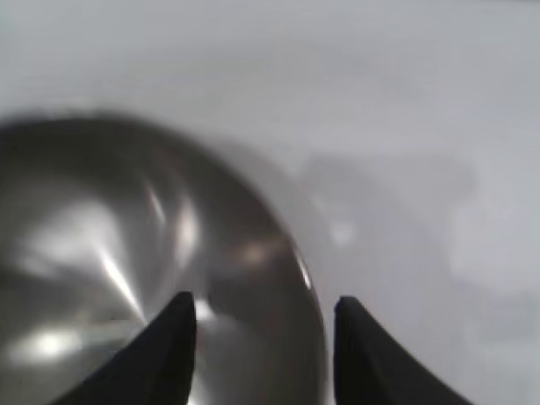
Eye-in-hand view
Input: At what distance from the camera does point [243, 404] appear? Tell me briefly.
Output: It's about 0.287 m away.
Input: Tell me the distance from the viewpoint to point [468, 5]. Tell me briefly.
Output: Somewhere near 0.282 m.
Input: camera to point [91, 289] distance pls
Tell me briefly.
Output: Roughly 0.297 m.
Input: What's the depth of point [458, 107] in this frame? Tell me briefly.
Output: Approximately 0.274 m.
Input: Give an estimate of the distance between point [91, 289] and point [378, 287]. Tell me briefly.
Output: ~0.170 m
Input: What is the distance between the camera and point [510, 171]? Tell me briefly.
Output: Somewhere near 0.265 m.
